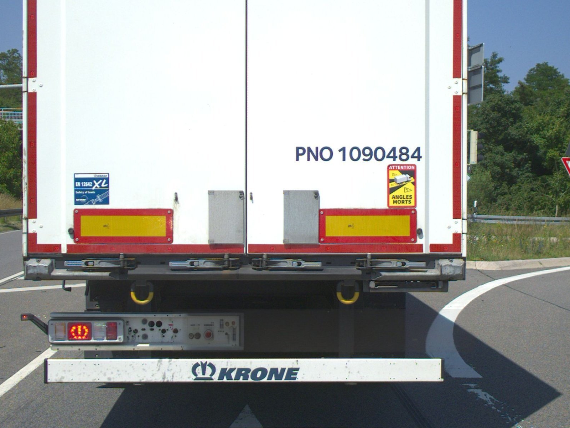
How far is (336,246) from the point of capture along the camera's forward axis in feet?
22.9

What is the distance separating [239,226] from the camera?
7227 mm

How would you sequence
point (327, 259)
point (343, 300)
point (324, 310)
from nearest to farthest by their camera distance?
point (327, 259) < point (343, 300) < point (324, 310)

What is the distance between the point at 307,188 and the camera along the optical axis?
7.31 m

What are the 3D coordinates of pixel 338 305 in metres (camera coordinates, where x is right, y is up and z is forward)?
(0.42, -0.70, 9.43)

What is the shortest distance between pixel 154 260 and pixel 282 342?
94 cm

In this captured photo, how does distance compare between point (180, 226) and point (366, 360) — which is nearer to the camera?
point (180, 226)

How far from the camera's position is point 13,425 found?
25.4 ft

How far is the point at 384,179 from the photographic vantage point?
7423mm

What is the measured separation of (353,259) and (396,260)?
25 centimetres

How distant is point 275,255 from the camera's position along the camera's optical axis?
22.8 ft

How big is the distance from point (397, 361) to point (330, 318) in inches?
24.8

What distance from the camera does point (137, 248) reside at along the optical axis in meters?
6.98

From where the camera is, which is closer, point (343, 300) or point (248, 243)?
point (248, 243)

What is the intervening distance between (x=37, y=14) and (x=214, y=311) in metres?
3.75

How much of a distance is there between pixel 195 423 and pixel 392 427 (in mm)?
1235

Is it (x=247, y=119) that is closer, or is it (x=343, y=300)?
(x=247, y=119)

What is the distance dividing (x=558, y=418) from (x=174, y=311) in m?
3.02

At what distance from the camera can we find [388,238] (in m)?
6.97

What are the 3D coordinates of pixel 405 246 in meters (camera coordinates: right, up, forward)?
(0.69, -0.19, 6.97)

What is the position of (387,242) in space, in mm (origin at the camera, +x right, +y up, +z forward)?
(589, -161, 6998)

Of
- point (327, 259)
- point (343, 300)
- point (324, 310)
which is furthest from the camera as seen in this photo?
point (324, 310)

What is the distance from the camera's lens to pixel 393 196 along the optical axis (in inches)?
292
